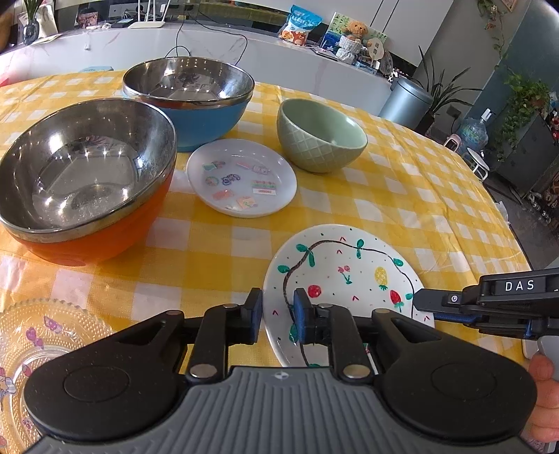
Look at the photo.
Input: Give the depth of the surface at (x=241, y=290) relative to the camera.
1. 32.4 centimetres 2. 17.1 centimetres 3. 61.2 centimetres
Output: 2
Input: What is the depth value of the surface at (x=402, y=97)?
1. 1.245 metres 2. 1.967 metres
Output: 1
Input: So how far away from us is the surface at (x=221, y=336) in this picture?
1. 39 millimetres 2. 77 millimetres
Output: 2
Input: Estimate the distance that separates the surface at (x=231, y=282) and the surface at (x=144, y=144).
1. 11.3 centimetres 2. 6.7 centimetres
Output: 1
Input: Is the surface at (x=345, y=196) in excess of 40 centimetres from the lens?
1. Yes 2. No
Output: 2
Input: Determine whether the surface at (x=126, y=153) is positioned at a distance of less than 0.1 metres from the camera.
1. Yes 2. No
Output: 2
